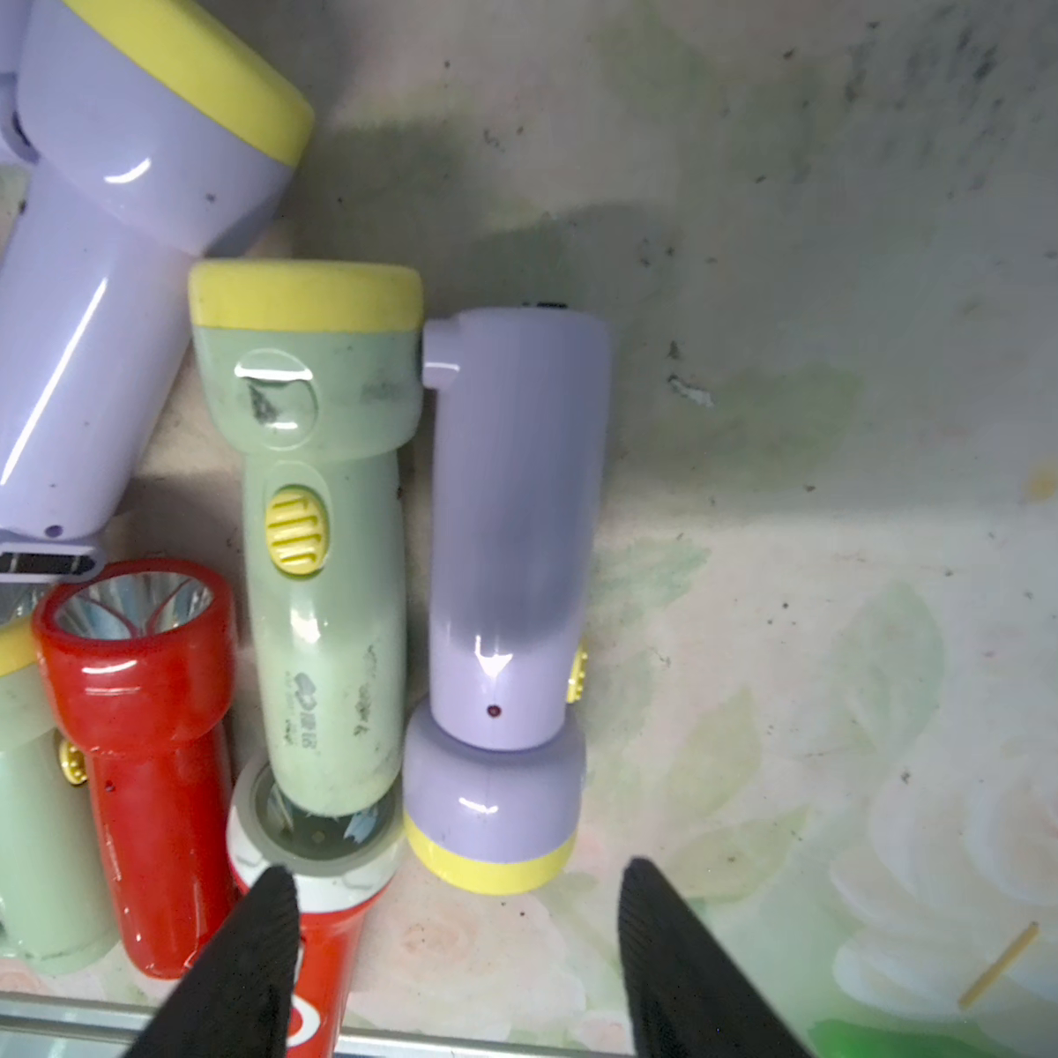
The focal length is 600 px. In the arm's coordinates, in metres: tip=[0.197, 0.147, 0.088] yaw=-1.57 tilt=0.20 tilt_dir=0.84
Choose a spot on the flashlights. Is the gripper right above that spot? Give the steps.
Flashlights: pixel (321, 567)
Going straight down, the gripper lands at: (474, 727)
Offset right in the image ≈ -0.033 m
Offset up in the image ≈ 0.034 m
Image right, in the arm's axes = (cos(yaw), sin(yaw)) = (cos(-1.57), sin(-1.57)) = (0.001, -1.000)
Image up, in the arm's axes = (-sin(yaw), cos(yaw)) = (1.000, 0.001)
Move = offset right · image right + offset up · image up = -0.033 · (0.001, -1.000) + 0.034 · (1.000, 0.001) = (0.034, 0.033) m
Target = tip + move = (0.197, 0.147) + (0.034, 0.033) = (0.231, 0.180) m
Distance to move = √(0.034² + 0.033²) = 0.047 m
Lined up (within 0.02 m)? 0.047 ≥ 0.02, so no
